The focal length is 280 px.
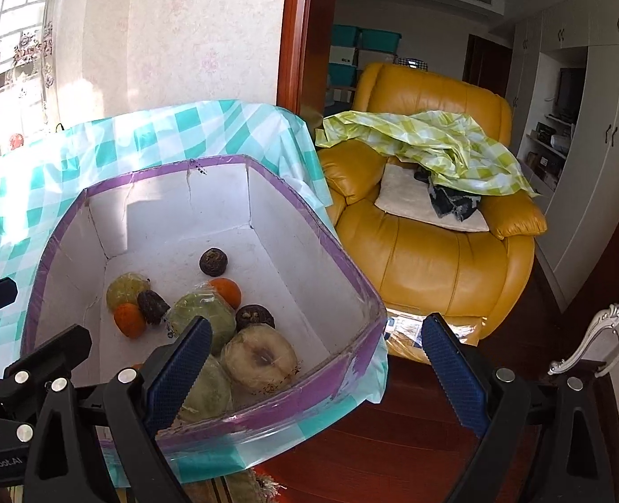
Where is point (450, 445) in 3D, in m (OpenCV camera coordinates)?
(0.483, 0.683, 0.689)

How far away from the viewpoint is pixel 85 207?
0.262 meters

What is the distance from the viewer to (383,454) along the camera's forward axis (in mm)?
693

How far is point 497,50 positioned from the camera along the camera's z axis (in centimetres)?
269.0

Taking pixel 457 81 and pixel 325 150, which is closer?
pixel 325 150

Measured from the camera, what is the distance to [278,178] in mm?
294

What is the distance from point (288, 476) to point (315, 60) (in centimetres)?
128.1

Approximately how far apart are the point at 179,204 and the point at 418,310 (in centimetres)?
75.7

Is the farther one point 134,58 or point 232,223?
point 134,58

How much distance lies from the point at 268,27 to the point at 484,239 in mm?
966

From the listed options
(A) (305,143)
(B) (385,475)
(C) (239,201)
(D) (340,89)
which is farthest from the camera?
(D) (340,89)

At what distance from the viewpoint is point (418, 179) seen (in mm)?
1039

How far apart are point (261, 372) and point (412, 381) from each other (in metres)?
0.913

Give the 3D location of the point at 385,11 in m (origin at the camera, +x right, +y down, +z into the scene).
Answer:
(1.169, -3.788, 2.987)

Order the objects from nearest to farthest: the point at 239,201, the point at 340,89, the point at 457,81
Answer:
the point at 239,201
the point at 457,81
the point at 340,89

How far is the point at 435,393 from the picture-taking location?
0.860 metres

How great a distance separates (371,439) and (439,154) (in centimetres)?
102.5

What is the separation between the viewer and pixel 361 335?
14.1 centimetres

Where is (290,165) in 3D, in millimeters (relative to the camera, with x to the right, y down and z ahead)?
(-27, -117, 362)

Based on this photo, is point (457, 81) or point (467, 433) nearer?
point (467, 433)

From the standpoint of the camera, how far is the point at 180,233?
0.375m

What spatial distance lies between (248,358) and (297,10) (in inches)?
31.71

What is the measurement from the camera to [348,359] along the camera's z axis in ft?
0.443
